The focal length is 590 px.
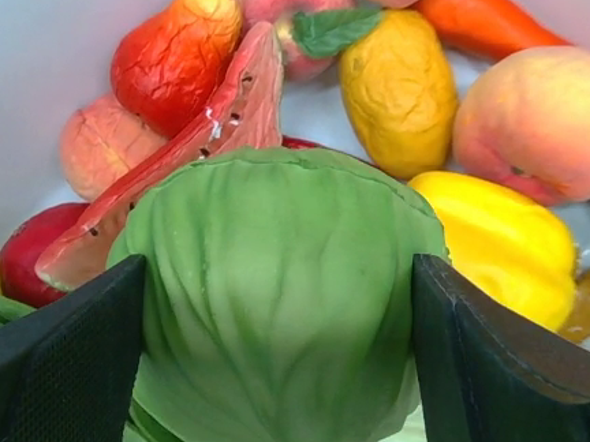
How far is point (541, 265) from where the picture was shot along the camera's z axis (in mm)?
253

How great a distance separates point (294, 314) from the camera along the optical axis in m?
0.126

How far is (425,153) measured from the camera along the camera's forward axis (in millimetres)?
288

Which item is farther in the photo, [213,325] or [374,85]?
[374,85]

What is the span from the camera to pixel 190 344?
132 millimetres

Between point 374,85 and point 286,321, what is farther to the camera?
point 374,85

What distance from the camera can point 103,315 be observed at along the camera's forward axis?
11.2cm

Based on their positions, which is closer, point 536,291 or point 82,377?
point 82,377

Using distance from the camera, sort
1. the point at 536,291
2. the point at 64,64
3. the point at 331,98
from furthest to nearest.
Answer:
the point at 331,98 > the point at 64,64 > the point at 536,291

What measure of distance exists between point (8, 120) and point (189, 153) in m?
0.092

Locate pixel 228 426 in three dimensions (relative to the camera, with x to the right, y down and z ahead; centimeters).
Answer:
(-1.5, 4.7, 13.9)

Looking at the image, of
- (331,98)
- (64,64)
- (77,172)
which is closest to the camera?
(64,64)

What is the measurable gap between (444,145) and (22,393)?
0.244m

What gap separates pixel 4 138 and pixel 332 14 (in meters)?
0.172

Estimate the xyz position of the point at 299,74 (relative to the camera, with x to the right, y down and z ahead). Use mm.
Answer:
(3, -78, 310)

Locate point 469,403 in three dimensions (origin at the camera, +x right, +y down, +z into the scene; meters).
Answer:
(0.028, 0.029, 0.095)

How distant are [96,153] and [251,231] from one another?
193mm

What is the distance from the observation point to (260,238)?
0.130m

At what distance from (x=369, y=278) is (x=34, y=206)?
0.273 m

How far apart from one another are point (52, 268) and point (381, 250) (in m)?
0.161

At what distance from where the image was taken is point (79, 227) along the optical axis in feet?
0.815

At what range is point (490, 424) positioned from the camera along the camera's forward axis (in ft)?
0.280

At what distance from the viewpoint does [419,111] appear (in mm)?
280
